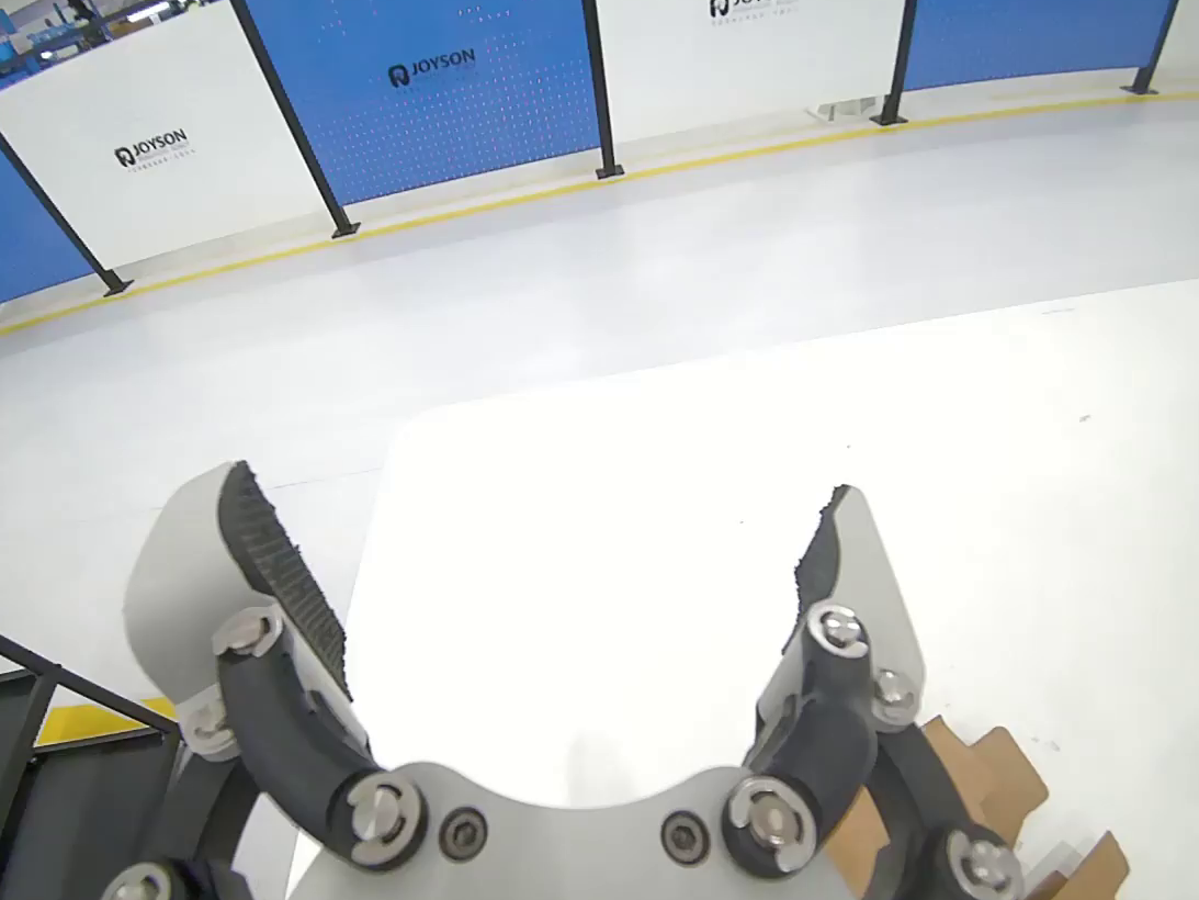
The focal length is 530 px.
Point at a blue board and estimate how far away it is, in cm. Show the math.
Pixel: (439, 57)
Endpoints: (287, 92), (583, 24)
Size in the image = √((583 - 287)² + (92 - 24)²) = 304 px
True size ≈ 131.7 cm
Depth = focal length · true size / size in the image = 530 · 131.7 / 304 = 229.6 cm
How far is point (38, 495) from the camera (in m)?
1.65
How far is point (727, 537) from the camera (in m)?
0.35
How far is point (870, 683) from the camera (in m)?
0.08
